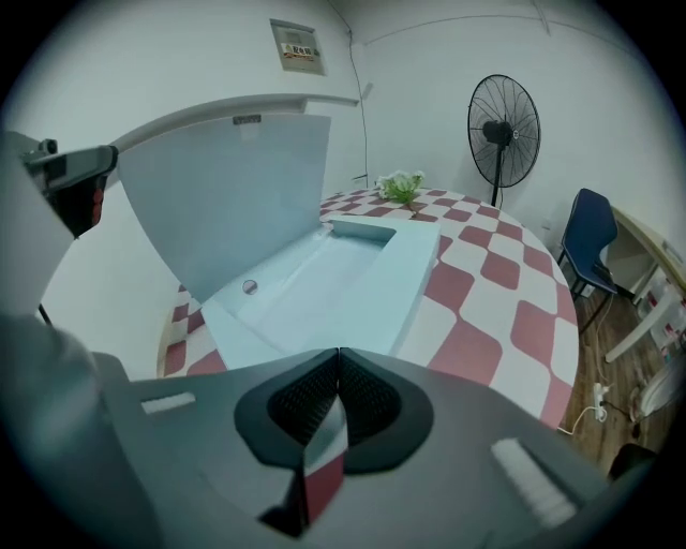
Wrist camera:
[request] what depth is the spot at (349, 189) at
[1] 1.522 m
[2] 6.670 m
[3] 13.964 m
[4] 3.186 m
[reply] [1] 1.522 m
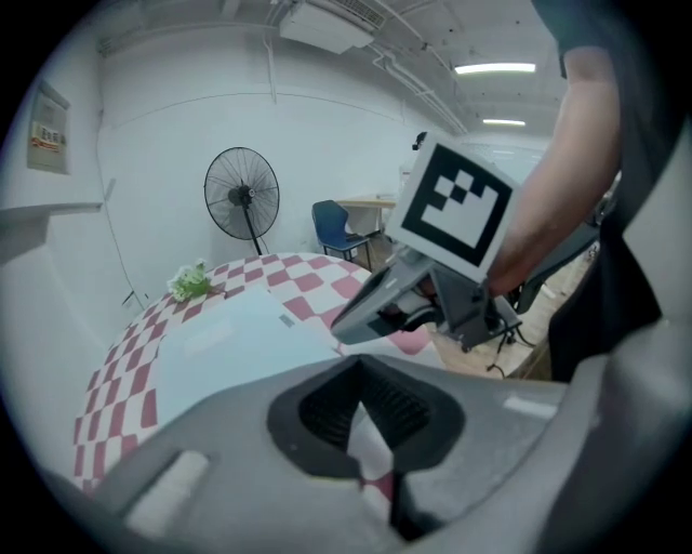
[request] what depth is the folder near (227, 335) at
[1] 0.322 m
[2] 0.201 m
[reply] [2] 0.201 m
